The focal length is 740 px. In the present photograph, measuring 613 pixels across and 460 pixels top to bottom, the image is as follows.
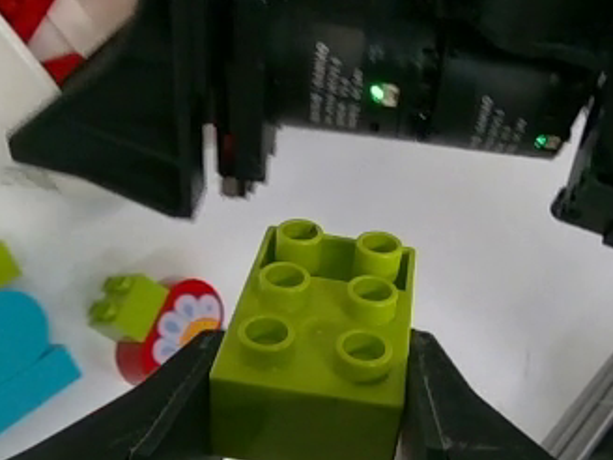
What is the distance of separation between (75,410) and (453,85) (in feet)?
0.86

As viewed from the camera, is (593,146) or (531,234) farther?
(531,234)

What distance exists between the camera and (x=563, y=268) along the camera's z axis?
2.291ft

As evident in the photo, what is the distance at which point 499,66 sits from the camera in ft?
0.78

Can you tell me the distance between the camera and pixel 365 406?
11.4 cm

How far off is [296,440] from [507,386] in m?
0.54

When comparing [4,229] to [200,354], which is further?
[4,229]

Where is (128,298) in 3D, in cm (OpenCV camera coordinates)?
(-9.2, 3.5, 37.9)

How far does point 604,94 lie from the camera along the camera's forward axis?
22.5cm

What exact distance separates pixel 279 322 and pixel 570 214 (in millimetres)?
153

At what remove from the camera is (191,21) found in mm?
227

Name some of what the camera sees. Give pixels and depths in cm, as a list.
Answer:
- lego (316,346): 12.4 cm

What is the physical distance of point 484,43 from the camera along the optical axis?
0.784 feet

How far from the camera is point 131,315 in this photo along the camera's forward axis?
37.9 centimetres

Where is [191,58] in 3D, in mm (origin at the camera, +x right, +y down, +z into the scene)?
(-36, -54, 235)

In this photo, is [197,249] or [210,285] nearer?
[210,285]

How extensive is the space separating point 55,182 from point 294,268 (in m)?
0.28

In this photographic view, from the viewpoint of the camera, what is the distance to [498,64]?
0.783 feet
